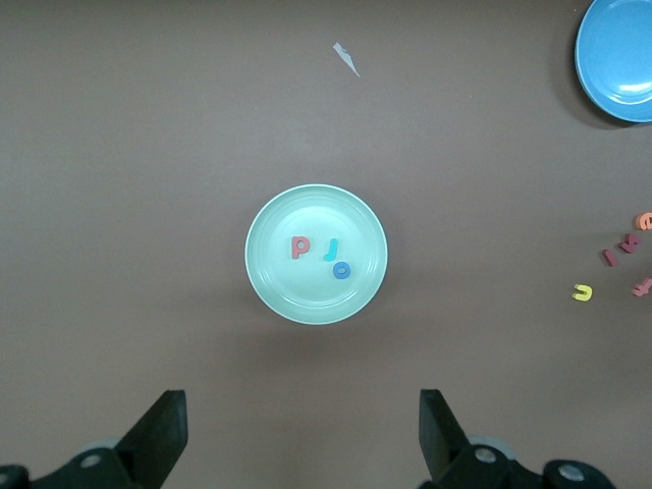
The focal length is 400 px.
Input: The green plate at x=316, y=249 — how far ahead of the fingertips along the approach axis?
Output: Still 15.9 inches.
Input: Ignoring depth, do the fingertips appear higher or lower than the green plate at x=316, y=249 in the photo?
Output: In the photo, the fingertips appear lower than the green plate at x=316, y=249.
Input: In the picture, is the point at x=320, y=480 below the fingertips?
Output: Yes.
